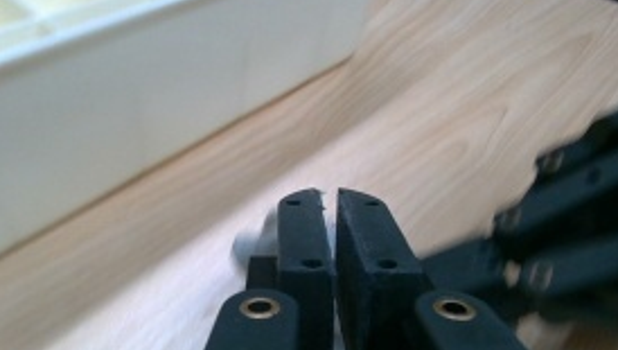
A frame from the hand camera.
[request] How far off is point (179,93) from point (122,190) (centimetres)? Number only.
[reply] 4.8
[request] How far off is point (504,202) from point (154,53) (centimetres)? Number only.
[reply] 16.6
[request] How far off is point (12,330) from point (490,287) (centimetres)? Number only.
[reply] 14.7
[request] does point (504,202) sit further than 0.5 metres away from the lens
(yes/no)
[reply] no
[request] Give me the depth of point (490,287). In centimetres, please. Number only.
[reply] 11.9
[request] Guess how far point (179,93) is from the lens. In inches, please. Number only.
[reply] 7.6
